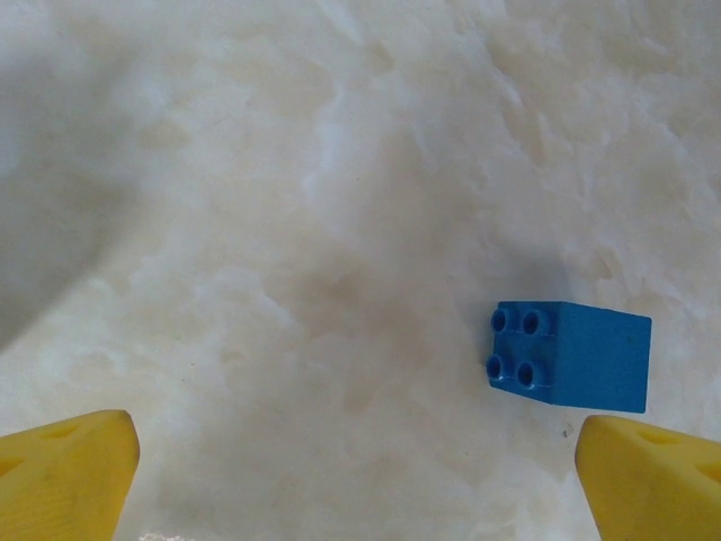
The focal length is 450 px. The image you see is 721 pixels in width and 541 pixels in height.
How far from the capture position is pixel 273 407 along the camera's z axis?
5.40 inches

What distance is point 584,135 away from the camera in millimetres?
183

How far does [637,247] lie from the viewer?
0.188m

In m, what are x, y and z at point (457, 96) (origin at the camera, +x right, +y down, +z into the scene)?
(0.039, -0.066, 0.165)

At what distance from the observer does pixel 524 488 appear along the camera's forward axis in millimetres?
164

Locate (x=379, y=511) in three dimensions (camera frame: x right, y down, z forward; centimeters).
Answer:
(0.9, 7.8, 14.6)

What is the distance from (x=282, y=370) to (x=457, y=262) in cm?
7.3

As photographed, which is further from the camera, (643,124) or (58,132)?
(643,124)

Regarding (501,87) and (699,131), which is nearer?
(501,87)

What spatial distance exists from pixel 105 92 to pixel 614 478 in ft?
0.520

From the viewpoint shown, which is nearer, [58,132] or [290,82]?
[58,132]

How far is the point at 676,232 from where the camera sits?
0.196 meters

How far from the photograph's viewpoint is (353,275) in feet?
0.486

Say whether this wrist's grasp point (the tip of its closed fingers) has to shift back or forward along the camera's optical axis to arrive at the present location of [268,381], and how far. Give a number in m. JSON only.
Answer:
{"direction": "forward", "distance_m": 0.044}

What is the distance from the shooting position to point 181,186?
0.436ft

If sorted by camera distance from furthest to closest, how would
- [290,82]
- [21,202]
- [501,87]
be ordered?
[501,87], [290,82], [21,202]

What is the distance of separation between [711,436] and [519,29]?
19.5cm

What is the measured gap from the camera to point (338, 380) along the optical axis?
144 millimetres

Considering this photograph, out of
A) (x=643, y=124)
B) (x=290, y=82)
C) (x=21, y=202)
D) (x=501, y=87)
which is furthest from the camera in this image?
(x=643, y=124)

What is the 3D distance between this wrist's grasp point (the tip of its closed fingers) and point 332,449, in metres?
0.054

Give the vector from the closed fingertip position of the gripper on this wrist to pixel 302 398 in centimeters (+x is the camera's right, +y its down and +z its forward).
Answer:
(-1.7, 0.5, 4.6)

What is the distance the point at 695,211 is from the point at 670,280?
0.119 ft

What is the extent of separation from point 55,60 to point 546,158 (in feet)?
0.560

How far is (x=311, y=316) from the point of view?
5.62 inches

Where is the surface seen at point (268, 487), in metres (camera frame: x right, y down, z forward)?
(-0.026, 0.065, 0.135)

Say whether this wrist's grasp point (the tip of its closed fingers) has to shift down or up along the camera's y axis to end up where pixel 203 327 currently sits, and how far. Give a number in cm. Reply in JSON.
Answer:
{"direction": "up", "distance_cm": 1.8}

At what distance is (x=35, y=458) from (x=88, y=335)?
0.059 metres
